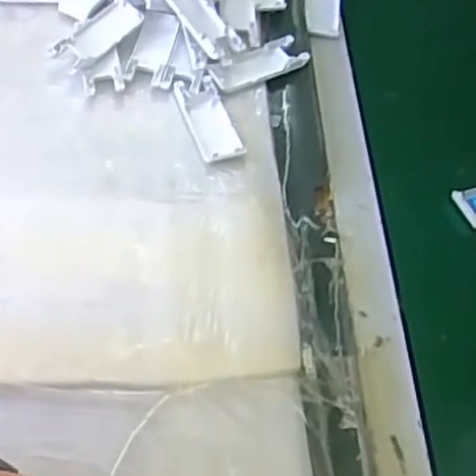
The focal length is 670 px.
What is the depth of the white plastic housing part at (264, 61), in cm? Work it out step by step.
Opposite edges: (215, 85), (307, 52)
Actual size ≈ 10.2 cm
Size in the image = √((307 - 215)² + (85 - 52)²) = 98 px
Distance from the camera = focal length × actual size / size in the image = 670 × 10.2 / 98 = 69.7 cm
